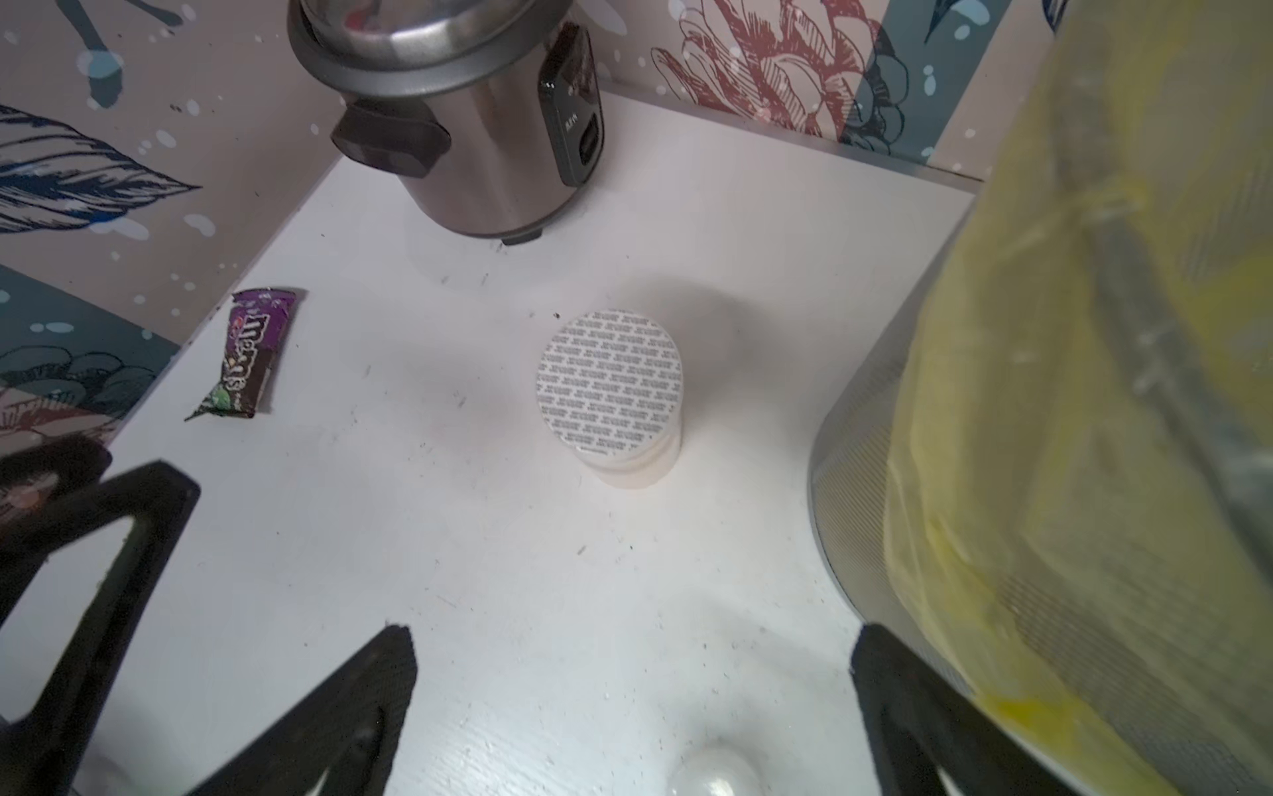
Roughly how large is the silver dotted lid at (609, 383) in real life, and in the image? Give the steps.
Actual size ~ 8.0 cm
Opposite edges: (594, 454), (625, 310)
Apparent size = sqrt((625 - 594)**2 + (454 - 310)**2) = 147 px
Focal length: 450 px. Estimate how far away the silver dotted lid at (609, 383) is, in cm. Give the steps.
Depth = focal length * actual size / apparent size = 450 * 8.0 / 147 = 24.5 cm
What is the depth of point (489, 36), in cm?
27.5
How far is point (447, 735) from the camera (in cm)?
30.4
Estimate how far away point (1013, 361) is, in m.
0.10
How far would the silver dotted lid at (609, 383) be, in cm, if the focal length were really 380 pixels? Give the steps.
Depth = focal length * actual size / apparent size = 380 * 8.0 / 147 = 20.7 cm
